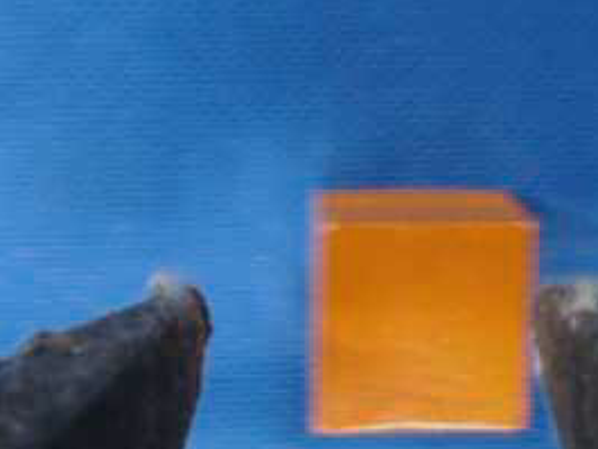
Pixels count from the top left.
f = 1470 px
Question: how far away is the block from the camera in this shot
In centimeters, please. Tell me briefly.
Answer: The block sits about 17.2 cm away.

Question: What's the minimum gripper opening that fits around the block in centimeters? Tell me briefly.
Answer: My estimate is 2.6 cm.

